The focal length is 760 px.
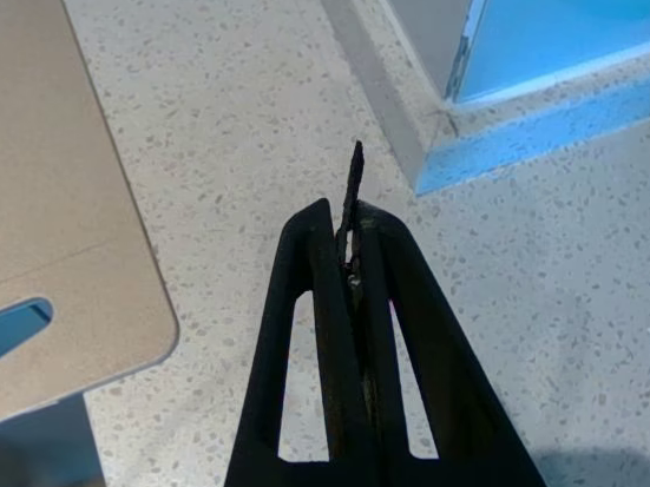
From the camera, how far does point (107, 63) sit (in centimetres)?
39.0

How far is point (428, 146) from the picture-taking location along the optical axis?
33.3 cm

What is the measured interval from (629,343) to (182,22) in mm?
271

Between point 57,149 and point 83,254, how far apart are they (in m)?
0.06

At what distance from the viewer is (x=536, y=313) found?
13.44 inches

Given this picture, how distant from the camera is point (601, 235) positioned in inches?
14.08

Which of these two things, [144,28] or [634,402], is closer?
[634,402]

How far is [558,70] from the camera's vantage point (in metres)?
0.34

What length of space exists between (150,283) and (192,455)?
0.257 ft

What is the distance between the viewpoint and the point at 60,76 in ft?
1.25

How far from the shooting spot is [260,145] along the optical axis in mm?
371

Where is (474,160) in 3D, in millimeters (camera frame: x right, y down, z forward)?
(68, -37, 355)

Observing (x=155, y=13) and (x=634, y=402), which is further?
(x=155, y=13)

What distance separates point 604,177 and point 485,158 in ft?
0.20

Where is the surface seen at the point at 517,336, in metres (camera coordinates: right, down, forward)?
(0.083, 0.041, 0.336)

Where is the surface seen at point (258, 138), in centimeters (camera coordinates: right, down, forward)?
(-3.3, -5.1, 37.3)

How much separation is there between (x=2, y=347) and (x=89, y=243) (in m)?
0.06

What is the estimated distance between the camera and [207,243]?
0.35 metres

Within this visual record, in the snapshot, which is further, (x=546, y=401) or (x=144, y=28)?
(x=144, y=28)

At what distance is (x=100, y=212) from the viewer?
35.1 cm

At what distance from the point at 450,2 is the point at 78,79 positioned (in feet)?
0.63
